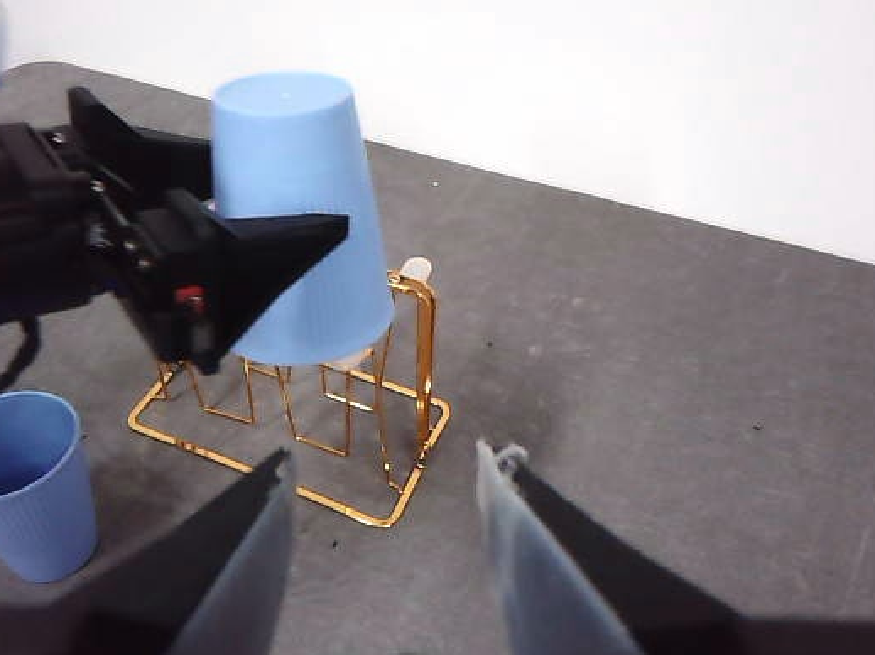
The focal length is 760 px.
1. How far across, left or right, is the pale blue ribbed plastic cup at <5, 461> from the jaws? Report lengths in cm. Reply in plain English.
Relative to the jaws, the side-to-side position of the pale blue ribbed plastic cup at <5, 461> is 25.0 cm left.
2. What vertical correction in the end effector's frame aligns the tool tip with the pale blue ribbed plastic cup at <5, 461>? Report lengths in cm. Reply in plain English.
In the gripper's own frame, the vertical correction needed to align with the pale blue ribbed plastic cup at <5, 461> is 18.8 cm down.
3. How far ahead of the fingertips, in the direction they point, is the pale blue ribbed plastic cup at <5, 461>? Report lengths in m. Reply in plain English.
The approach-axis offset between the TCP and the pale blue ribbed plastic cup at <5, 461> is 0.307 m.
